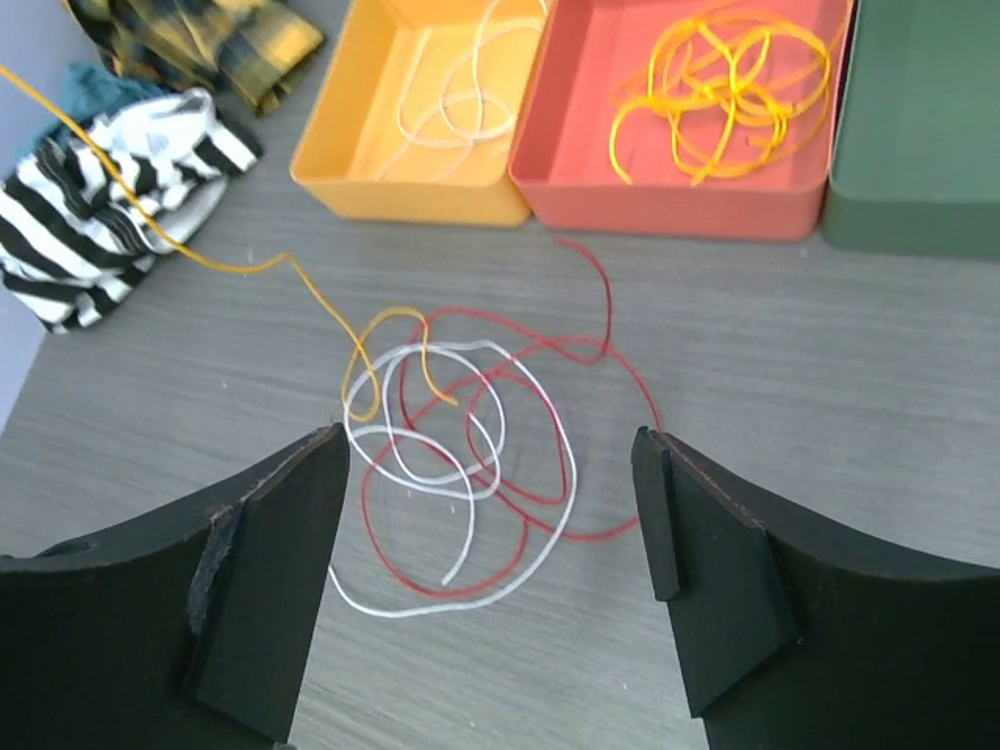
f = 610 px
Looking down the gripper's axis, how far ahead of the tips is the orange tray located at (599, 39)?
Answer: 40.9 centimeters
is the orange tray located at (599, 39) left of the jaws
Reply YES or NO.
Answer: NO
